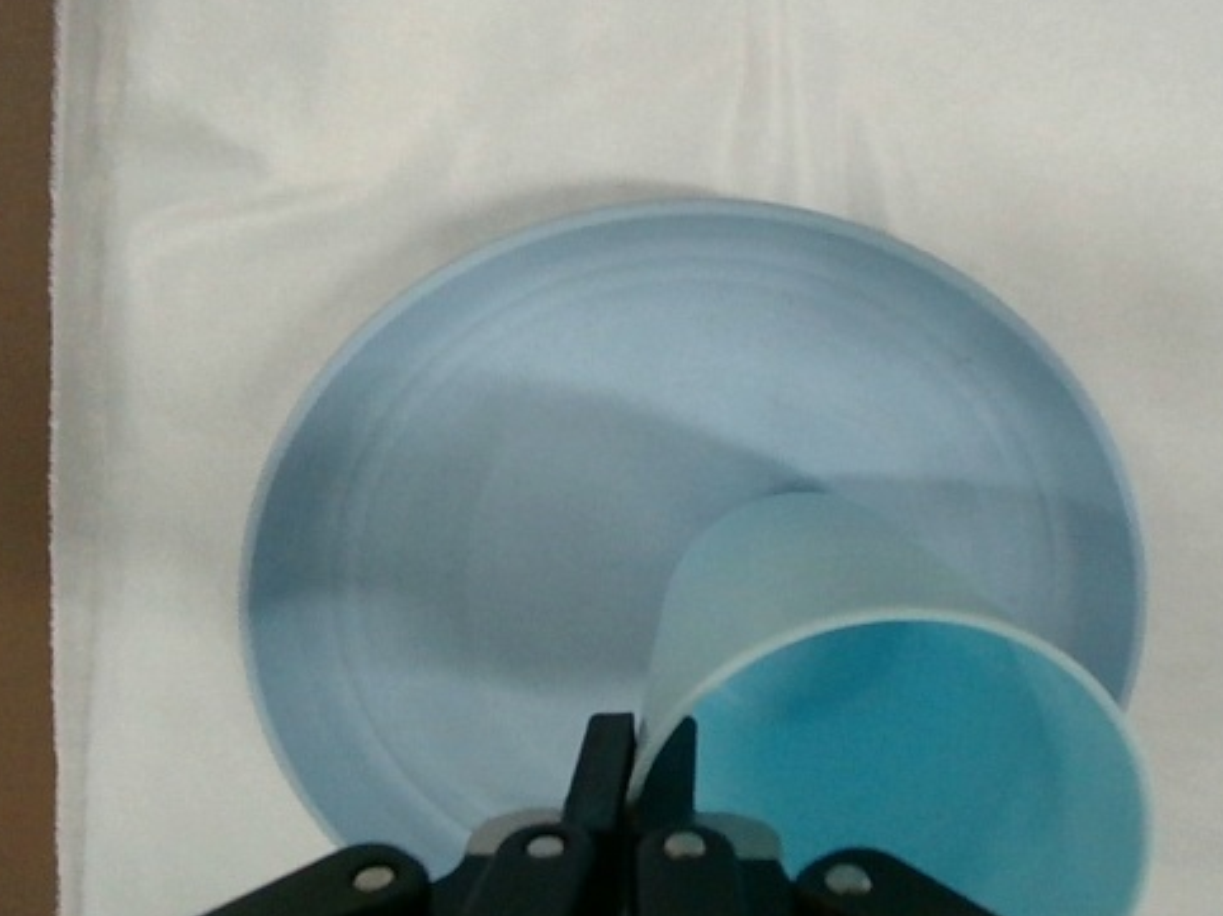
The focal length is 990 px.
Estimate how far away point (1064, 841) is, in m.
0.165
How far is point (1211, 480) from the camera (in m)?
0.232
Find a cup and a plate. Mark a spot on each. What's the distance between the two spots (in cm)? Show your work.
Cup: pixel (871, 706), depth ≈ 22.4 cm
Plate: pixel (493, 480), depth ≈ 22.1 cm
Difference in the image plane ≈ 10.0 cm
Depth difference = 22.4 - 22.1 = 0.3 cm
Total distance = √(difference in the image plane² + depth difference²) = √(10.0² + 0.3²) = 10.0 cm
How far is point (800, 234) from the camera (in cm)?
20.4
